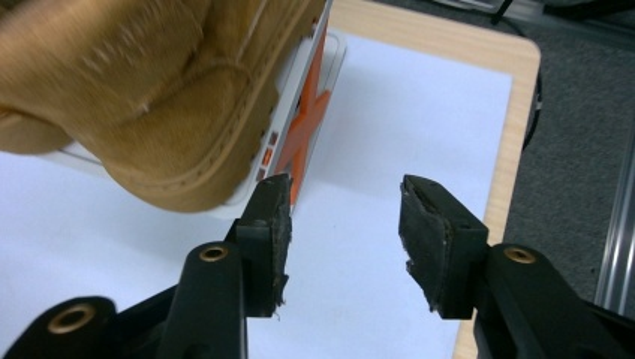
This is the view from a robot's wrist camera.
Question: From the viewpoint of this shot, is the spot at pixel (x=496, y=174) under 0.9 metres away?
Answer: yep

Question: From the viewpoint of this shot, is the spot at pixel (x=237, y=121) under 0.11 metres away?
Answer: nope

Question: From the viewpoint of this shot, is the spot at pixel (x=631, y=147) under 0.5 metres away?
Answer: nope

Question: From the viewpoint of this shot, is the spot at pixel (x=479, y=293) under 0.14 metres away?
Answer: yep

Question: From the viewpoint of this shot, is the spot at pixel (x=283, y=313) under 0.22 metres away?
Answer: nope

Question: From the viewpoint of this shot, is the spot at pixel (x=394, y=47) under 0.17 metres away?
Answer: nope

